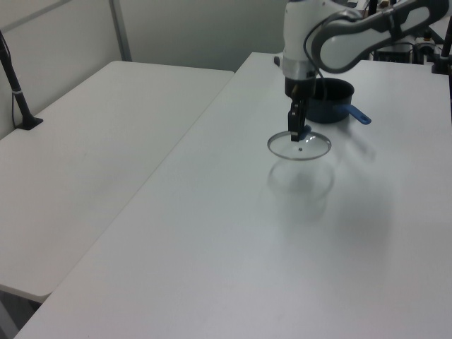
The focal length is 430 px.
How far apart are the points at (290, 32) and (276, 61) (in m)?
0.12
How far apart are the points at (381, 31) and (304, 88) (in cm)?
24.1
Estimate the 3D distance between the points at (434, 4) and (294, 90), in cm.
34.7
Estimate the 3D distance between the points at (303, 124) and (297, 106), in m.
0.11
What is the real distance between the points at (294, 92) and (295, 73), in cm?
5.3
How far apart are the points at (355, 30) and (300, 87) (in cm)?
21.5
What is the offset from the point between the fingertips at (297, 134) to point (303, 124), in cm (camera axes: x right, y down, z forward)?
1.7, -2.7, 0.9
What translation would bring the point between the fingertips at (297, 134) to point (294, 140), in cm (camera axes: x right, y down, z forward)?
-1.3, 1.7, -3.4
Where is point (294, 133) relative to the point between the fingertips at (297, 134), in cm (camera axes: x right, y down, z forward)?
-1.7, 0.2, -4.5
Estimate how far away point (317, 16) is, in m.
0.93
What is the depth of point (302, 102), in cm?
106.7
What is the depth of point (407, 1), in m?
0.80
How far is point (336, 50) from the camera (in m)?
0.85
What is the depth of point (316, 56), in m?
0.89
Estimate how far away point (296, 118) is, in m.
1.04
